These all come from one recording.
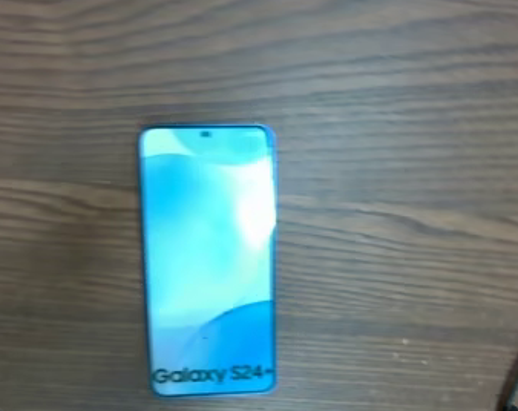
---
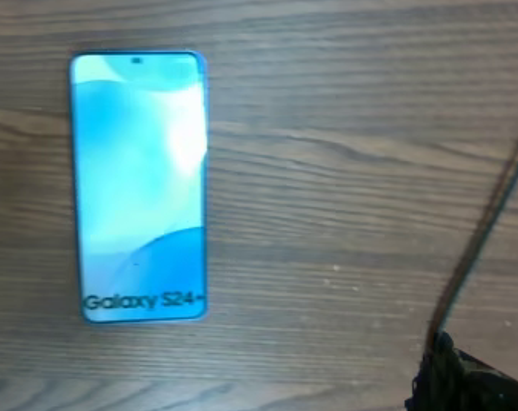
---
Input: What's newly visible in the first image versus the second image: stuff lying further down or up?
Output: Up
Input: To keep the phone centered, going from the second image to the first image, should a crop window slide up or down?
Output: Down
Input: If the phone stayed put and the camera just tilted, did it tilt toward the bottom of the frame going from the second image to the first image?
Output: No
